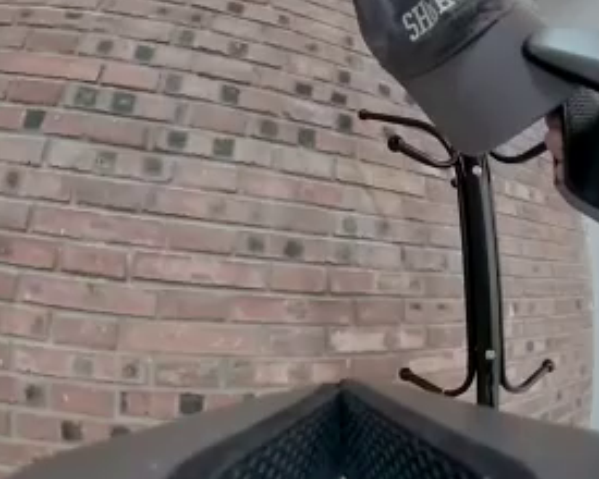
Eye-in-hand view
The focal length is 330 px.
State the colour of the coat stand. Black
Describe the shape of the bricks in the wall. Rectangular
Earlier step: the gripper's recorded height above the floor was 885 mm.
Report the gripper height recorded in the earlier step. 885 mm
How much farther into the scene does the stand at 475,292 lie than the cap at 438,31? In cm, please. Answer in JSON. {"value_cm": 23.0}
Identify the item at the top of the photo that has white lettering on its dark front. It is a baseball cap.
